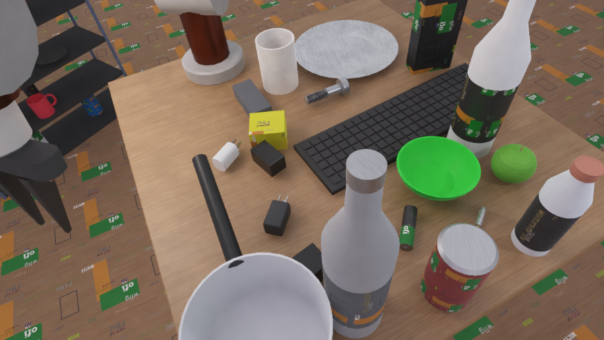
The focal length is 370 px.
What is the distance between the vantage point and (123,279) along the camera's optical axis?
1.477m

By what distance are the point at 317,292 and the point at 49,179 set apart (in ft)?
1.046

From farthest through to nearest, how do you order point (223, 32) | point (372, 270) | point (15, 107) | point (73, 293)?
point (73, 293) > point (223, 32) > point (15, 107) > point (372, 270)

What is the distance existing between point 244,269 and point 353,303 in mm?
160

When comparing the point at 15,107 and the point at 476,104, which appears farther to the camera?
the point at 476,104

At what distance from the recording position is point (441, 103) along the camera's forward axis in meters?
0.733

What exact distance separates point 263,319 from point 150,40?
8.558 ft

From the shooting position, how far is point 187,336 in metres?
0.425

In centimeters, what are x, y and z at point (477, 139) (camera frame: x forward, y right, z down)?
(62.2, 29.2, -5.0)

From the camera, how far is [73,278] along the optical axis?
1.496m

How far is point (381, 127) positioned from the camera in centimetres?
70.5

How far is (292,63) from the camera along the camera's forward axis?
77.0 centimetres

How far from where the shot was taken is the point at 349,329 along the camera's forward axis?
458mm

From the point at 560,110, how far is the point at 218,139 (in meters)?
1.893

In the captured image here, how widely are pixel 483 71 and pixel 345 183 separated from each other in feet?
0.867

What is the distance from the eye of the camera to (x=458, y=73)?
30.99 inches

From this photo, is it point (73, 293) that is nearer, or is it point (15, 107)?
point (15, 107)

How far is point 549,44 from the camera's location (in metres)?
2.263

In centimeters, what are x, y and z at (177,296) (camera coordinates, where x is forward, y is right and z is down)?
(53.6, -17.8, 18.1)

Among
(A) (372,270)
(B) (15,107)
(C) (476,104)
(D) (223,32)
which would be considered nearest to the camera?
(A) (372,270)

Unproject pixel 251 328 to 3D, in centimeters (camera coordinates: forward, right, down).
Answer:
(49.6, -6.8, 21.1)

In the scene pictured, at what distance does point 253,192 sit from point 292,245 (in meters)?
0.126
